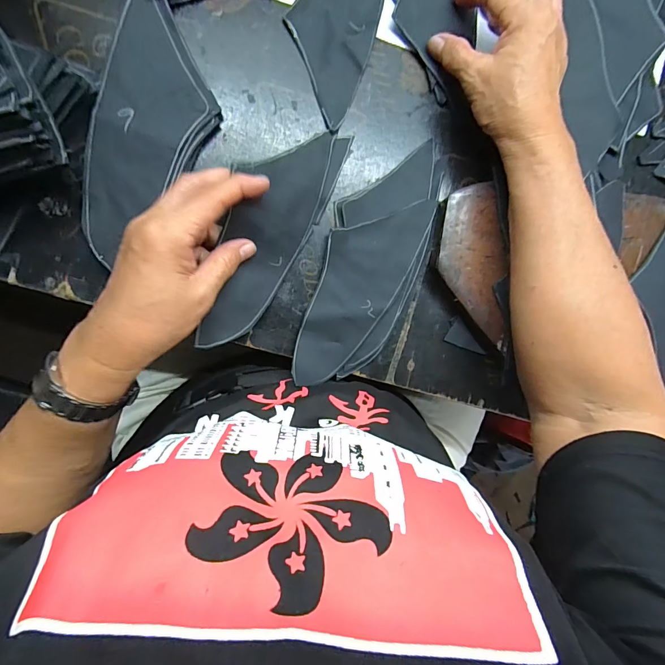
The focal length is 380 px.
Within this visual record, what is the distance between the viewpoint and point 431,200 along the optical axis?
322 mm

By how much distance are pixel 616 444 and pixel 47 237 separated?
42.2 cm

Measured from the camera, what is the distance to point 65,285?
0.946ft

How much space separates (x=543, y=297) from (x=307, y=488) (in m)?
0.21

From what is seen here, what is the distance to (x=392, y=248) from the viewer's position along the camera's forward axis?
320mm

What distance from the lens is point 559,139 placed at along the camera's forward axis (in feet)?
0.87

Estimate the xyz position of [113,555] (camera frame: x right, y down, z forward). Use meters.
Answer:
(-0.092, 0.093, 0.158)

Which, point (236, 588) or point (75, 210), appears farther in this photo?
point (75, 210)

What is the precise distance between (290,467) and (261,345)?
0.14 meters

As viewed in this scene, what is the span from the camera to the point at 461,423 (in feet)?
1.51

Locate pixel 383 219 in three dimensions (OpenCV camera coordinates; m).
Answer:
(0.043, -0.095, 0.317)

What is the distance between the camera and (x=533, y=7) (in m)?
0.26

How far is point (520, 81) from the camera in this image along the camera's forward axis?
261mm

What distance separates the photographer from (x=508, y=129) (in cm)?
27.4

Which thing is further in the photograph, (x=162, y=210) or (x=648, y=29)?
(x=648, y=29)

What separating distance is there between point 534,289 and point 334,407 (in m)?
0.17

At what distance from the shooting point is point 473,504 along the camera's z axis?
20.3 centimetres

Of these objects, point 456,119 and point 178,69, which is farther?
point 456,119

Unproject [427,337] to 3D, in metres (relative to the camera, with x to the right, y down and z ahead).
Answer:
(0.085, 0.005, 0.337)

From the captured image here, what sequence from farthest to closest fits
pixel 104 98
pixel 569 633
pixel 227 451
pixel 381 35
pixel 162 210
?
pixel 381 35
pixel 104 98
pixel 162 210
pixel 227 451
pixel 569 633

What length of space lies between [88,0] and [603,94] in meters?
0.41

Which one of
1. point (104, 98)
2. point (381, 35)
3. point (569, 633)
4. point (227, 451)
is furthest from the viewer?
point (381, 35)

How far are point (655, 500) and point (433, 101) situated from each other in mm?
325
